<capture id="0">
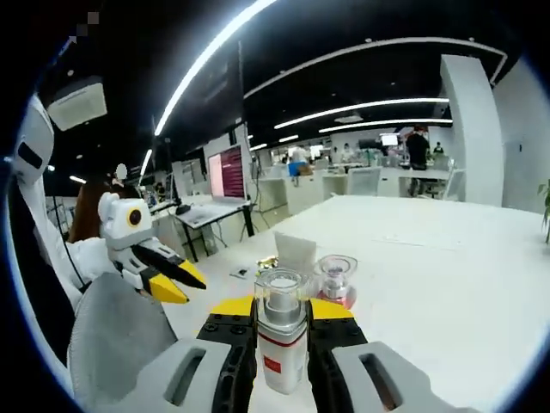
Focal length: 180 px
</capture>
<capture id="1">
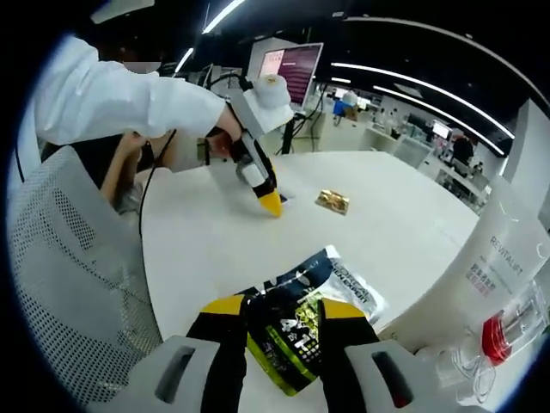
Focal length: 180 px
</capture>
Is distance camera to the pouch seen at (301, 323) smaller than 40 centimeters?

yep

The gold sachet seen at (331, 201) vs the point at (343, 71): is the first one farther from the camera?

nope

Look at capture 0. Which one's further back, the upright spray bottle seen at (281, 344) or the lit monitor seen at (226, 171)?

the lit monitor

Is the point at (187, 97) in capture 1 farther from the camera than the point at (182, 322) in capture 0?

nope

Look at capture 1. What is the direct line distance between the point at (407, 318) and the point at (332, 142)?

294.9 centimeters

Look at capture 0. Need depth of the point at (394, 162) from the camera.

307.1 centimeters

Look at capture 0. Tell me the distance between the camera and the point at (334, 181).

267.7 centimeters

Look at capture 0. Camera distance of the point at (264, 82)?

280.5 centimeters

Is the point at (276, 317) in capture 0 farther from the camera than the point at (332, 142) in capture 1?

nope

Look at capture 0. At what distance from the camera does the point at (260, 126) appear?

482.4 centimeters

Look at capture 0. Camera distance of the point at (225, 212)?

66.5 centimeters

